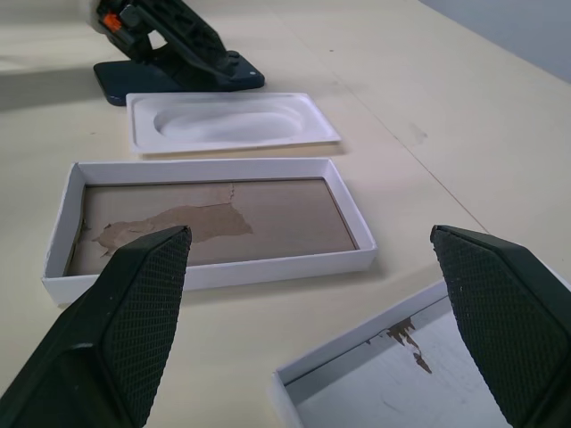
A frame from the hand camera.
- From the camera, how far is the surface at (38, 300)?
- 17.7 centimeters
- From the camera, how far is the surface at (85, 251)?
- 20.0 centimeters
- From the camera, how far is the surface at (104, 286)?
- 6.6 centimeters
